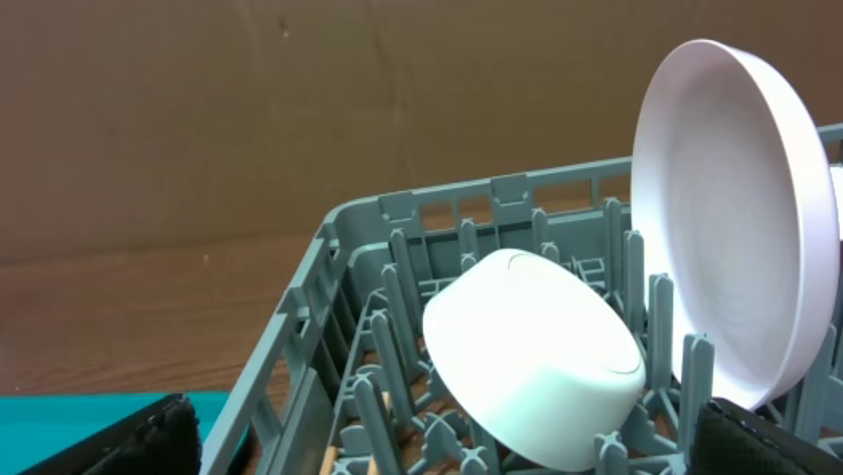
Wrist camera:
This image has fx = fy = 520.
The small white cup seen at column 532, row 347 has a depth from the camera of 22.4 cm.
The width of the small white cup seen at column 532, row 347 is 10.3 cm.
